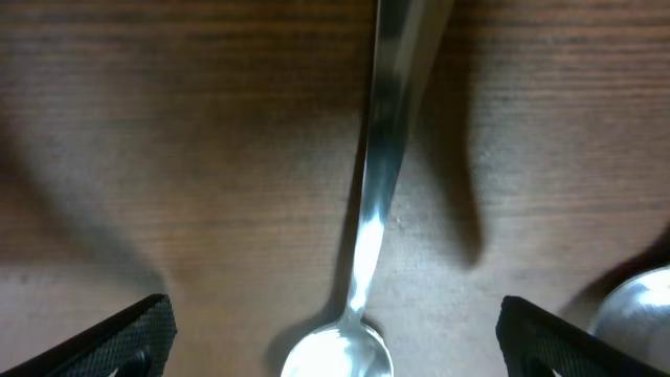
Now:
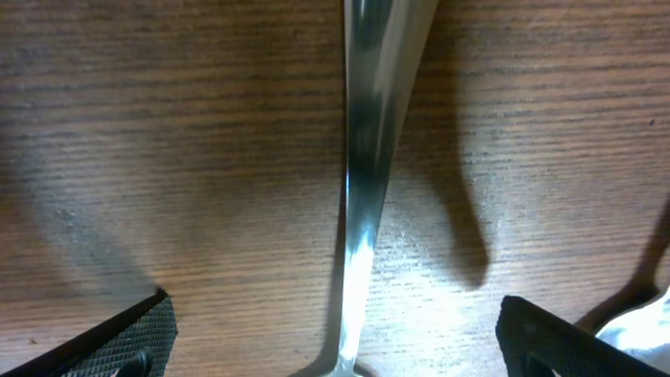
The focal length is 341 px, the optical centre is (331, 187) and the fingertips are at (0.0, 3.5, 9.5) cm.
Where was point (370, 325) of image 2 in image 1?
[379, 278]
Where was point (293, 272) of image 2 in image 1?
[302, 217]
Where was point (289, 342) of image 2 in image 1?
[294, 293]
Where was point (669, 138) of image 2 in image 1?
out of view
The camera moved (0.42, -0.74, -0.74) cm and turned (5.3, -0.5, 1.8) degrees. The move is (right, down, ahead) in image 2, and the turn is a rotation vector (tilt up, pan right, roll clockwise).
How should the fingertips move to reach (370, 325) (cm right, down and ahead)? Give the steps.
In image 1: (379, 278)
Lens distortion: small
Without the rotation = (379, 278) rotated by (-5.3, 0.5, -1.8) degrees = (387, 311)
Parallax in x = 387 − 370 = 17 px
Pixels from centre = 387 − 331 = 56 px
Depth = (focal length × move right − pixels from centre × move ahead) / parallax = (341 × 0.42 − 56 × (-0.74)) / 17 = (143.22 − (-41.44)) / 17 = 184.66 / 17 = 10.9 cm
Right of the camera = (x − centre x) × depth / focal length = (370 − 331) × 10.9 / 341 = 1.2 cm
Down from the camera = (y − centre y) × depth / focal length = (325 − 187) × 10.9 / 341 = 4.4 cm
Offset = (right, down, depth) − fingertips = (1.2, 4.4, 10.9) − (0.0, 3.5, 9.5) = (1.2, 0.9, 1.4) cm
Between the fingers? maybe
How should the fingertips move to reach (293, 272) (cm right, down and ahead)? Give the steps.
In image 1: (302, 217)
Lens distortion: small
Without the rotation = (302, 217) rotated by (-5.3, 0.5, -1.8) degrees = (306, 250)
Parallax in y = 250 − 272 = -22 px
Pixels from centre = 250 − 187 = 63 px
Depth = (focal length × move down − pixels from centre × move ahead) / parallax = (341 × (-0.74) − 63 × (-0.74)) / (-22) = (-252.34 − (-46.62)) / (-22) = -205.72 / (-22) = 9.4 cm
Right of the camera = (x − centre x) × depth / focal length = (293 − 331) × 9.4 / 341 = -1.0 cm
Down from the camera = (y − centre y) × depth / focal length = (272 − 187) × 9.4 / 341 = 2.3 cm
Offset = (right, down, depth) − fingertips = (-1.0, 2.3, 9.4) − (0.0, 3.5, 9.5) = (-1.0, -1.2, -0.1) cm
Between the fingers? maybe
